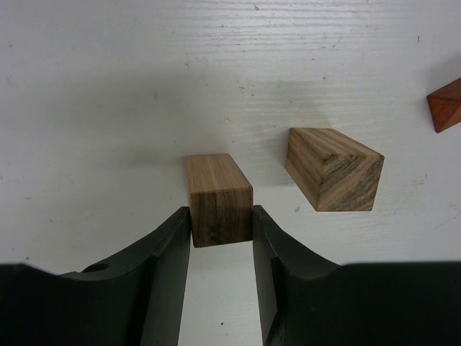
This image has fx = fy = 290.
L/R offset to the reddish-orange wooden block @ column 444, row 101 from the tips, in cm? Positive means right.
13.5
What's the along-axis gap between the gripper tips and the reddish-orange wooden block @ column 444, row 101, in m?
0.063
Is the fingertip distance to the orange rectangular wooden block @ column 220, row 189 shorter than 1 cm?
no
